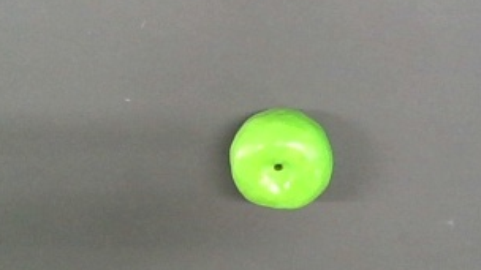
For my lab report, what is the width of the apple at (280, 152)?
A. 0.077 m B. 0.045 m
A
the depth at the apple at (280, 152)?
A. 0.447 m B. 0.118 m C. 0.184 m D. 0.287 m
A
